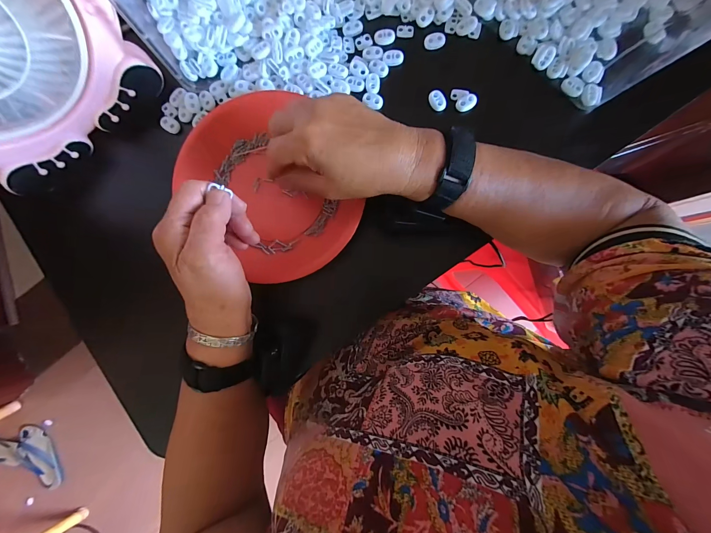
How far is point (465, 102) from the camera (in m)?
0.320
